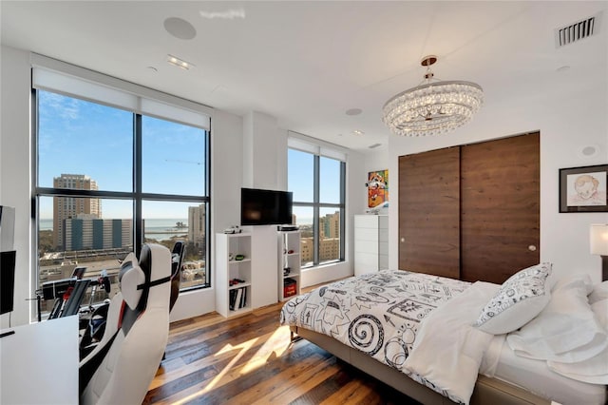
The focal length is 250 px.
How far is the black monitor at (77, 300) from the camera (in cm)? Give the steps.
Edges: (83, 279), (66, 316)
Actual span ≈ 31.2 cm
Apparent span = √((83 - 66)² + (316 - 279)²) = 41 px
Distance = focal length × actual span / apparent span = 250 × 31.2 / 41 = 190.2 cm
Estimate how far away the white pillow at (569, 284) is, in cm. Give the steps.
Edges: (552, 286), (592, 288)
Actual span ≈ 31.9 cm
Apparent span = √((592 - 552)² + (288 - 286)²) = 40 px
Distance = focal length × actual span / apparent span = 250 × 31.9 / 40 = 199.4 cm
